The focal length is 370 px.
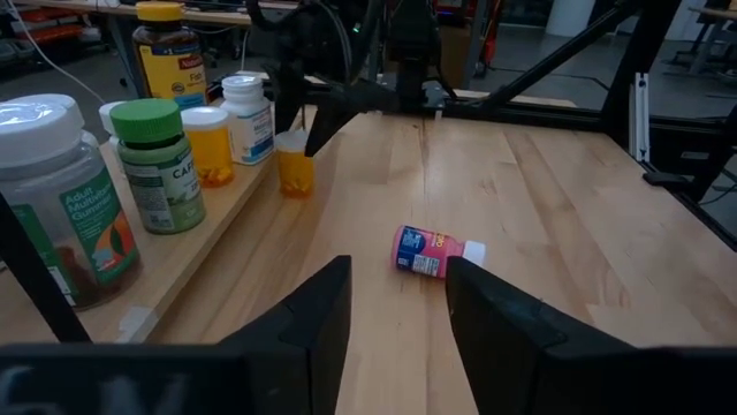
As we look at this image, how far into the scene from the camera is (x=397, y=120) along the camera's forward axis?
0.652 meters

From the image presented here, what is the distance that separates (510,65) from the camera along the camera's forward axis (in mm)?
3719

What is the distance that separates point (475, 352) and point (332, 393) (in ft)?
0.109

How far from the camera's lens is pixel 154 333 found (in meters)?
0.268

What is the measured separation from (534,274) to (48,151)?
0.365m

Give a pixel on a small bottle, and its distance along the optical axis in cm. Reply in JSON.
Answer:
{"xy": [295, 168], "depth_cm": 40.5}

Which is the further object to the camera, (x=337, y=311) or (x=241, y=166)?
(x=241, y=166)

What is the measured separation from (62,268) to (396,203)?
12.02 inches

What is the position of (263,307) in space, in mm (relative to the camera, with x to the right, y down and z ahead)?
(-86, 76, 296)

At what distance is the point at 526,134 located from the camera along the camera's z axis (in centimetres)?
64.0

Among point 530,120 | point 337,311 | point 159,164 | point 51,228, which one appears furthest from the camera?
point 530,120

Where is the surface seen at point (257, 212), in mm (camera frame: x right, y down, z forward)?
(-122, 2, 398)

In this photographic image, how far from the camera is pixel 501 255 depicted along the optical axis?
0.369 metres

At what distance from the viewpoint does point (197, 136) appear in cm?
32.5

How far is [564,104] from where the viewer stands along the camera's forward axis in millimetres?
742

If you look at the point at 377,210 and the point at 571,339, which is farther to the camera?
the point at 377,210

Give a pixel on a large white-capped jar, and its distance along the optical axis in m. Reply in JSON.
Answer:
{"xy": [58, 195], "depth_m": 0.191}

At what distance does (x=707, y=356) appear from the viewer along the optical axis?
35mm

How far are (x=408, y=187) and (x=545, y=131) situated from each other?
1.124 feet

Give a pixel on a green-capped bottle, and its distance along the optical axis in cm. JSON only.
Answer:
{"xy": [161, 161], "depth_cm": 26.1}
